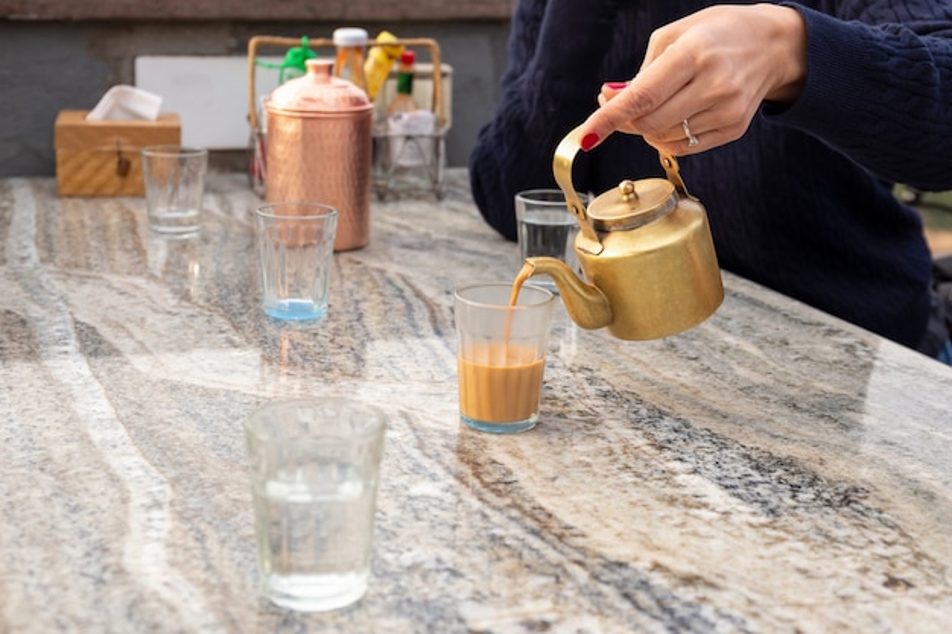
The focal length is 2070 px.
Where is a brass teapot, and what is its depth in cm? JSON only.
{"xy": [636, 256], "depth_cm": 126.4}
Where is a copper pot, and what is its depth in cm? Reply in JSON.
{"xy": [323, 148], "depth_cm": 166.2}
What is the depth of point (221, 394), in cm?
129.3
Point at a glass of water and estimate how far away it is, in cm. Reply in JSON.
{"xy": [314, 499], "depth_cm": 104.3}
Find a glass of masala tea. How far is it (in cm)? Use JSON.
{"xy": [501, 353], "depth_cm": 125.0}
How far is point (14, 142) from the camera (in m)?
2.072
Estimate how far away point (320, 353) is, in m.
1.387
